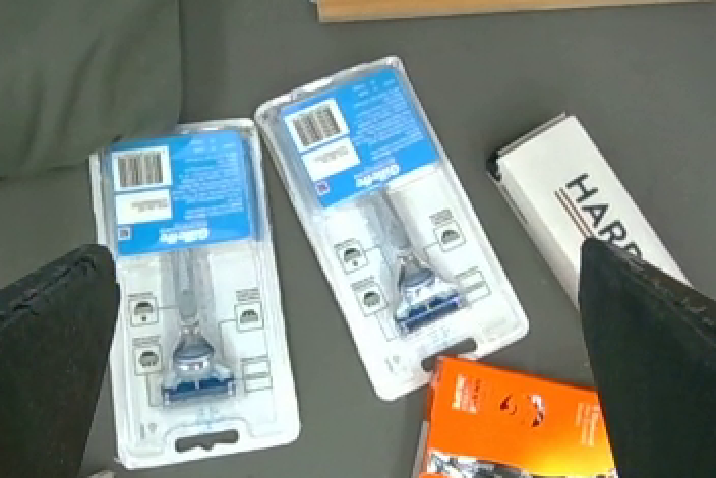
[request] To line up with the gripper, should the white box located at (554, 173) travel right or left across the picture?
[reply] left
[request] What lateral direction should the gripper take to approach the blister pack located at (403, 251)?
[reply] right
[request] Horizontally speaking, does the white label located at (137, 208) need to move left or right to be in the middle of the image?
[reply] right
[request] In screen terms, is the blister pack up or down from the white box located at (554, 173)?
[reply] down
